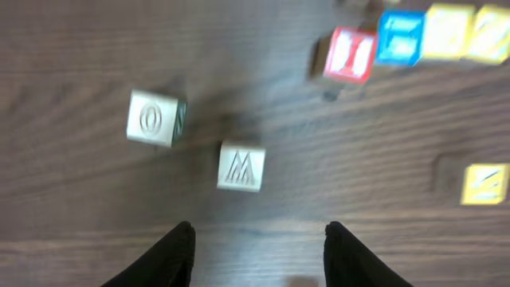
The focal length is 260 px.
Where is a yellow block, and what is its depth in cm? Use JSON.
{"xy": [486, 176], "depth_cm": 18.7}
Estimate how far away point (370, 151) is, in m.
0.211
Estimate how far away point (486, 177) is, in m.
0.187
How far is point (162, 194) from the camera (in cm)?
21.0
